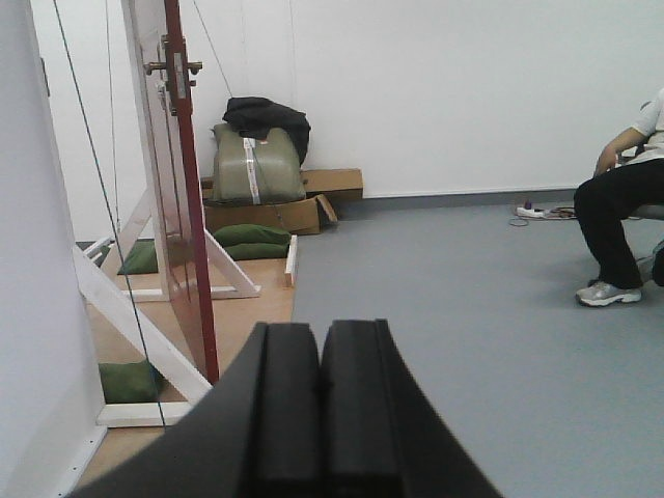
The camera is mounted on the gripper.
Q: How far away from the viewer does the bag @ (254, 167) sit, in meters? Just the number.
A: 3.372
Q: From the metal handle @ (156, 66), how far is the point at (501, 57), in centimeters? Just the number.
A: 293.4
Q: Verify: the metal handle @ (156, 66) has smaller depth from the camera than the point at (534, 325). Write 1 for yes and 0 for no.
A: 1
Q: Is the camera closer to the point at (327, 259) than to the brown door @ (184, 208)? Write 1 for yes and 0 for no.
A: 0
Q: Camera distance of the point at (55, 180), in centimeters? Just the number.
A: 138.1
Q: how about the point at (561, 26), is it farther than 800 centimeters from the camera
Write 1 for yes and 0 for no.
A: 0
